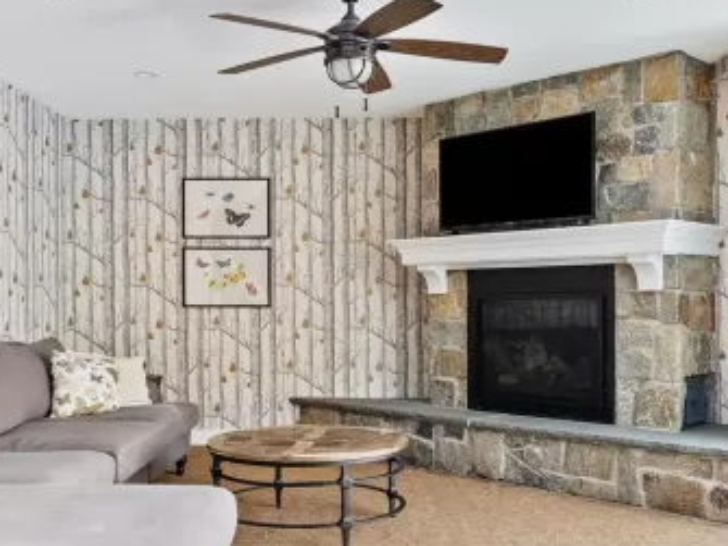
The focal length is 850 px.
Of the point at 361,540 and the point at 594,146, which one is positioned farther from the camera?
the point at 594,146

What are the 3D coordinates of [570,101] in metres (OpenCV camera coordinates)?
(1.20, -1.00, 5.02)

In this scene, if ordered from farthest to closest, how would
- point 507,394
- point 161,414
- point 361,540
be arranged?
1. point 507,394
2. point 161,414
3. point 361,540

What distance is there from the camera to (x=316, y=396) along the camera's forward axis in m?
6.03

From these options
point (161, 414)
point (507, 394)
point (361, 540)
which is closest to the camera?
point (361, 540)

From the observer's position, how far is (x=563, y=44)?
4.45 m

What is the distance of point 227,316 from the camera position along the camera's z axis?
6.08 m

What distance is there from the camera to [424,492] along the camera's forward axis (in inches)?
179

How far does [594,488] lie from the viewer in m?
4.45

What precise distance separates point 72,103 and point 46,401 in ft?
6.85

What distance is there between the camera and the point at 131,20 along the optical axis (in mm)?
3948

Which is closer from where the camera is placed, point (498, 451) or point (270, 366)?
point (498, 451)

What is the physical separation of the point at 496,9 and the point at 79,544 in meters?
2.93

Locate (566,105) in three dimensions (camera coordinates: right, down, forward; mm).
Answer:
(1182, -976, 5035)

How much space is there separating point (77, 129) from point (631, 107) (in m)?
3.76

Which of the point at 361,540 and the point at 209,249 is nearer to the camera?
the point at 361,540

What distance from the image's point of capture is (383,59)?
4697 mm

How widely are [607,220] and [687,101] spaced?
2.47 feet

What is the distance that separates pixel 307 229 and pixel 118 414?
2.09 m

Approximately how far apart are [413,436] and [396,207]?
5.46ft

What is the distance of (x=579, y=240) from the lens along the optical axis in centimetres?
475

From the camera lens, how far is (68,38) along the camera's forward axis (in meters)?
4.20

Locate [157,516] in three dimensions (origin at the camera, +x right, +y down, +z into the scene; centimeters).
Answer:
(-58, 68, 234)
